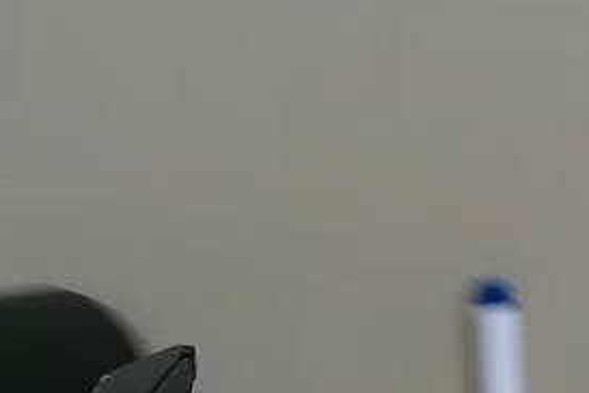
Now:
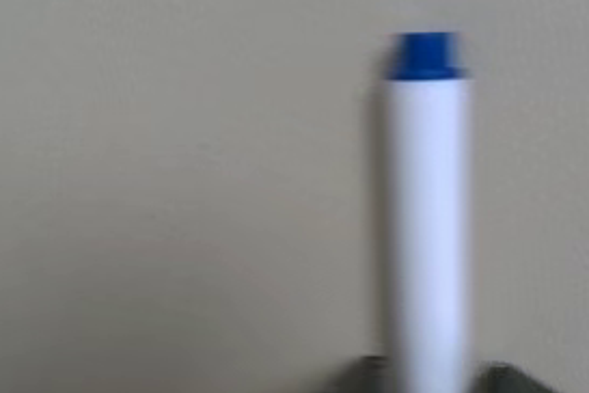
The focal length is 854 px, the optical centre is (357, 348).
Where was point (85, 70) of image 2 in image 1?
[353, 317]
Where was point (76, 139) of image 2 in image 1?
[347, 357]
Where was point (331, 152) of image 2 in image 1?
[503, 355]
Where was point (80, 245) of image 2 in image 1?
out of view
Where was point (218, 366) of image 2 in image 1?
out of view
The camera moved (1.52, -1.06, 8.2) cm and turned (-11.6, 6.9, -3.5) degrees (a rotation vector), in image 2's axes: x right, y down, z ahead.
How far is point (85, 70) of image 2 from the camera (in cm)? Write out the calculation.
Same point in image 1: (353, 317)
Lens distortion: small
With the camera's turn undone = (353, 317) rotated by (11.6, -6.9, 3.5) degrees = (255, 136)
Shift in x = 255 - 85 = 170 px
Pixels from centre = 255 - 357 = -102 px
Depth = (focal length · move right - pixels from centre · move ahead) / shift = (854 · 1.52 - (-102) · 8.2) / 170 = (1298.08 - (-836.4)) / 170 = 2134.48 / 170 = 12.6 cm
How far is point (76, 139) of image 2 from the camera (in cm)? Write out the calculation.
Same point in image 1: (347, 357)
Lens distortion: small
With the camera's turn undone = (347, 357) rotated by (11.6, -6.9, 3.5) degrees = (247, 177)
Shift in x = 247 - 76 = 171 px
Pixels from centre = 247 - 357 = -110 px
Depth = (focal length · move right - pixels from centre · move ahead) / shift = (854 · 1.52 - (-110) · 8.2) / 171 = (1298.08 - (-902)) / 171 = 2200.08 / 171 = 12.9 cm
